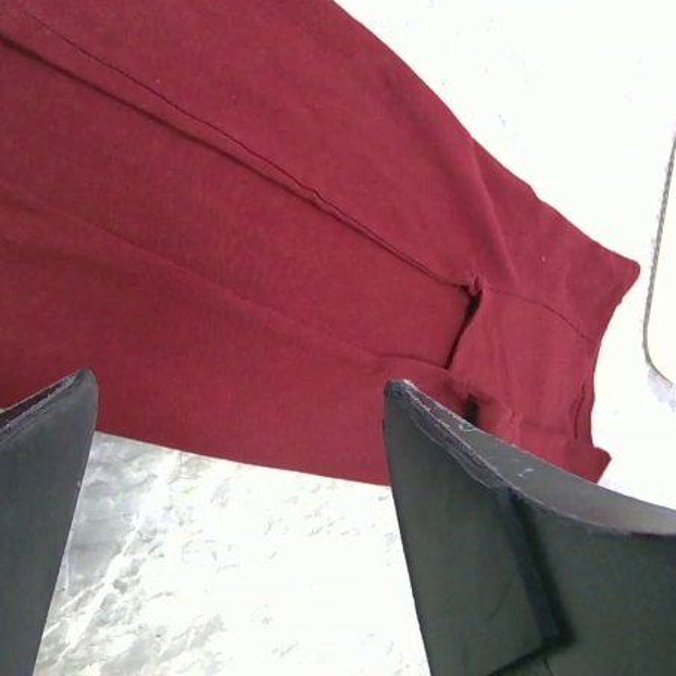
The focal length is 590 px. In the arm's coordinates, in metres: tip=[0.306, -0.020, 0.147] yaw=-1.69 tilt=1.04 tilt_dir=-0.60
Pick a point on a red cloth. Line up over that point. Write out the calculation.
Red cloth: at (161, 175)
Where the gripper would land: (59, 358)
Offset right in the picture ~ 0.048 m
Offset up in the picture ~ 0.087 m
Picture right, in the arm's axes = (cos(yaw), sin(yaw)) = (cos(-1.69), sin(-1.69)) = (-0.119, -0.993)
Picture up, in the arm's axes = (-sin(yaw), cos(yaw)) = (0.993, -0.119)
Move = offset right * picture right + offset up * picture up = 0.048 * (-0.119, -0.993) + 0.087 * (0.993, -0.119) = (0.081, -0.058) m
New position = tip + move = (0.306, -0.020) + (0.081, -0.058) = (0.387, -0.078) m
Length of the move = sqrt(0.081**2 + (-0.058)**2) = 0.100 m
Lined up already (within 0.02 m)? 0.100 >= 0.02, so no
